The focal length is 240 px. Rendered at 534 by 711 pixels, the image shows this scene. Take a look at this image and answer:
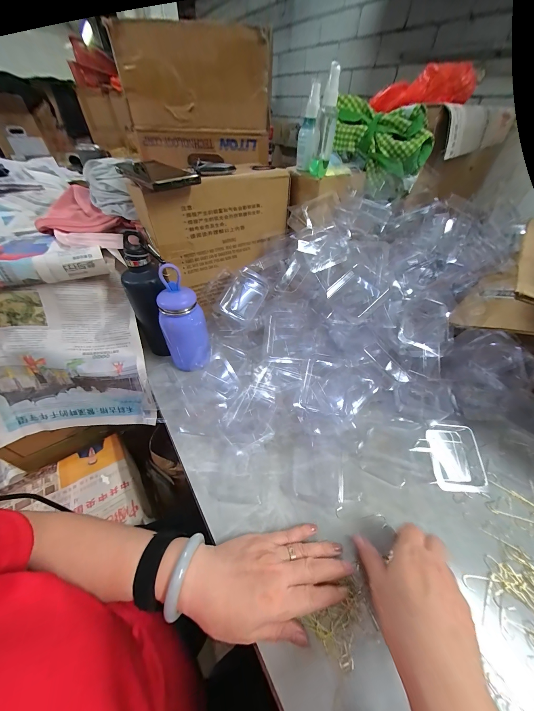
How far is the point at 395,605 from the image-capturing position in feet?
0.64

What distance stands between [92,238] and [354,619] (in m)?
0.65

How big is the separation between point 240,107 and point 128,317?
56.9 cm

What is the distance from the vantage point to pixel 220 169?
1.410 feet

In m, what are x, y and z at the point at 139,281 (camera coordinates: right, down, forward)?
(-0.206, -0.121, 0.383)

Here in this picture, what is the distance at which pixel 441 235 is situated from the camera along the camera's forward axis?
48.5 centimetres

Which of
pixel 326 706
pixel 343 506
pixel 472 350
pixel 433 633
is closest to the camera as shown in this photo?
pixel 433 633

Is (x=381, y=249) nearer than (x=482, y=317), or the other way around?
(x=482, y=317)

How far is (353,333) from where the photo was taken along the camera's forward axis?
0.42 m

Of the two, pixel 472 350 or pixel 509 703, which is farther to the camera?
pixel 472 350

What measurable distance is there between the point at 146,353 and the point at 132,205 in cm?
31.0

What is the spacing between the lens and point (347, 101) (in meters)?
0.47

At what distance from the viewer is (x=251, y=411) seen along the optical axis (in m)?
0.39

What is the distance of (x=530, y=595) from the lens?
0.847ft

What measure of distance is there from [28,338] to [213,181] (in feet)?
1.42

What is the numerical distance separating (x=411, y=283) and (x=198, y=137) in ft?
1.97

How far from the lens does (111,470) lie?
0.59 metres

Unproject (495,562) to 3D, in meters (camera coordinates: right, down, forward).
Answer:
(0.266, 0.242, 0.276)

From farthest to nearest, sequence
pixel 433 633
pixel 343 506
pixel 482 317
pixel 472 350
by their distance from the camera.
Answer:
pixel 472 350 → pixel 482 317 → pixel 343 506 → pixel 433 633

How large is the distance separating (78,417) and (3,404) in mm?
119

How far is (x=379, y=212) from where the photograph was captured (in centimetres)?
46.5

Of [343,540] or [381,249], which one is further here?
[381,249]

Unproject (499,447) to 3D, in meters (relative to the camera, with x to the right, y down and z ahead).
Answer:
(0.364, 0.144, 0.371)
